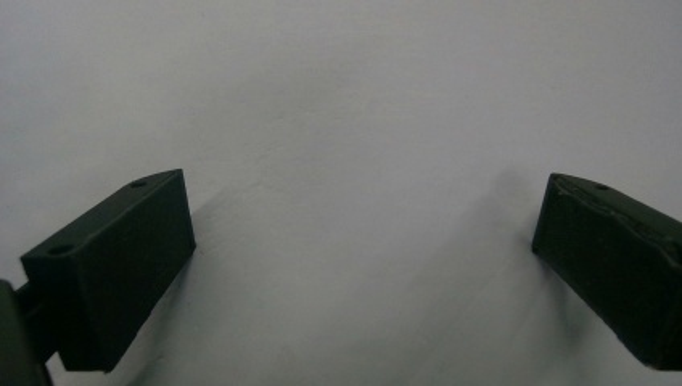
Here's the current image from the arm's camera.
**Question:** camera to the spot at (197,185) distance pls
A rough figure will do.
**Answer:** 10 cm

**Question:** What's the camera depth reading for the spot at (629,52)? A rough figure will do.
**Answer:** 13 cm

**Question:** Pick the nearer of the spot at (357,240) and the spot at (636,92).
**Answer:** the spot at (357,240)

